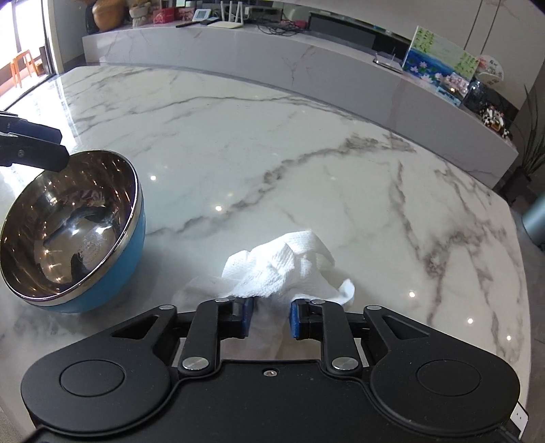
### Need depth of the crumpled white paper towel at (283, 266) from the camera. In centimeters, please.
13.0 centimeters

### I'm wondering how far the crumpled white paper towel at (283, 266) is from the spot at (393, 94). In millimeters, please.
1282 millimeters

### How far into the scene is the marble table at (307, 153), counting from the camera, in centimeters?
29.9 centimeters

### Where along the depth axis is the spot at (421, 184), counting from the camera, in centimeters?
30.3 centimeters

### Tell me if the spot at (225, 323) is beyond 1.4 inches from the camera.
Yes

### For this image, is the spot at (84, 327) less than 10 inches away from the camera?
Yes

